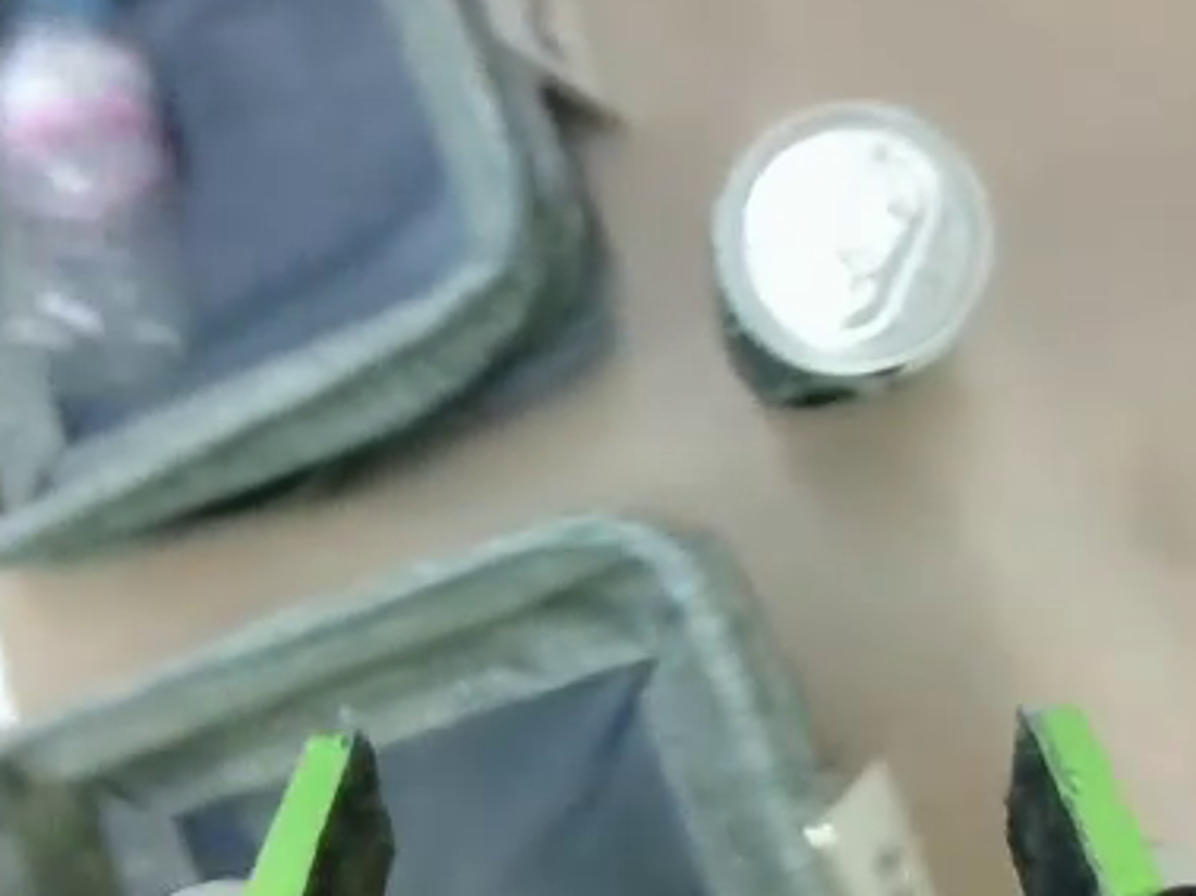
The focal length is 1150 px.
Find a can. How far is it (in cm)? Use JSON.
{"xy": [853, 212], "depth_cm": 22.4}
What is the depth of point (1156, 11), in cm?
35.2
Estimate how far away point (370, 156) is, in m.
0.368
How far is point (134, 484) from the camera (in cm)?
26.9
